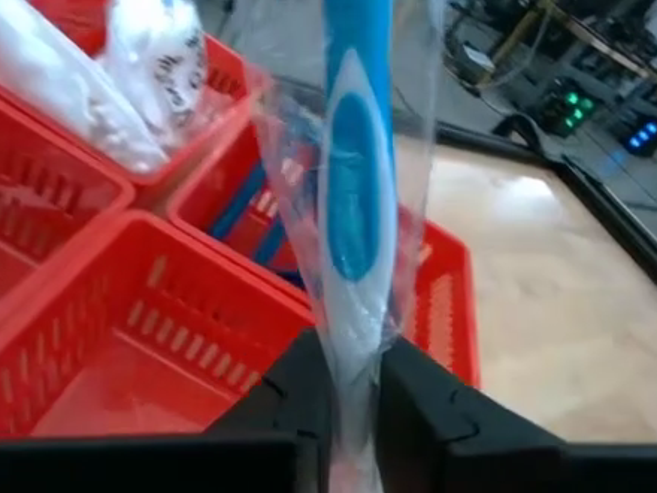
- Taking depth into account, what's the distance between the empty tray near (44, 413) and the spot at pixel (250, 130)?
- 0.167 meters
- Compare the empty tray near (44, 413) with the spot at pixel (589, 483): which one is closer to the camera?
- The spot at pixel (589, 483)
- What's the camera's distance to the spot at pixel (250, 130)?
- 0.262 meters
